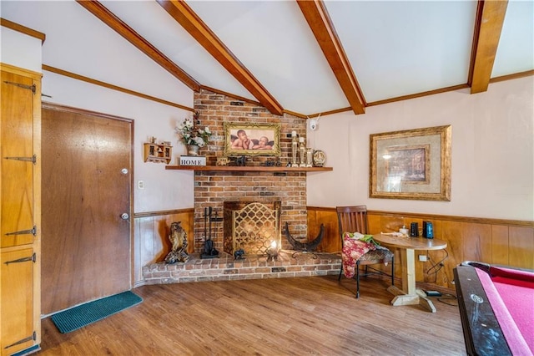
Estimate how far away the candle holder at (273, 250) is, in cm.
334.1
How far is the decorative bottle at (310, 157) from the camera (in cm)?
372.9
